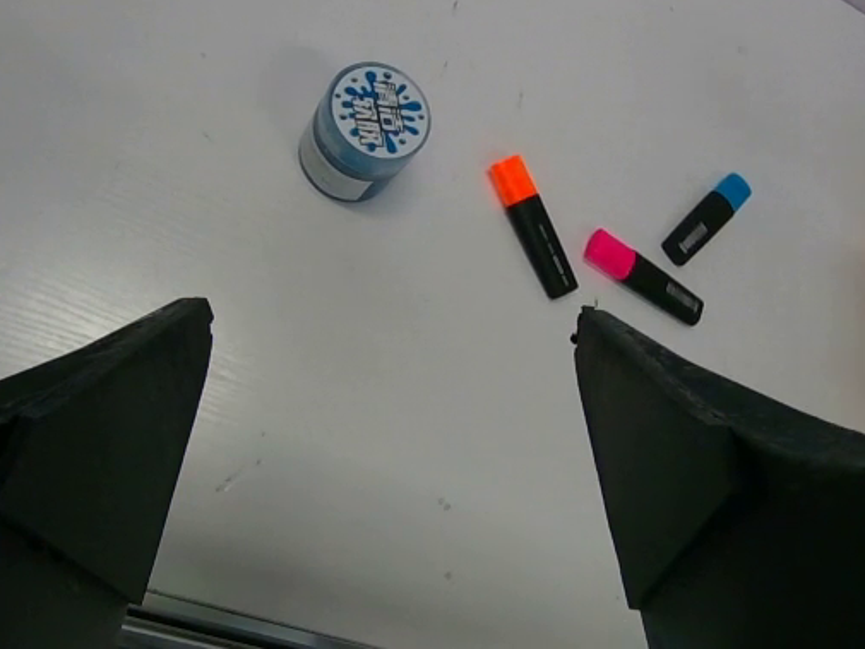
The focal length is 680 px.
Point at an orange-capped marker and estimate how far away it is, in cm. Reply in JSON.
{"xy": [516, 190], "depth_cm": 46.8}
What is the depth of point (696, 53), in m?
0.602
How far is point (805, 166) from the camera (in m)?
0.615
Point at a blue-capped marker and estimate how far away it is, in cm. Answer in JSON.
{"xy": [715, 211], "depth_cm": 53.7}
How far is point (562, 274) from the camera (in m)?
0.466
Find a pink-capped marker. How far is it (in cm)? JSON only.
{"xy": [605, 254], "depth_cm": 48.4}
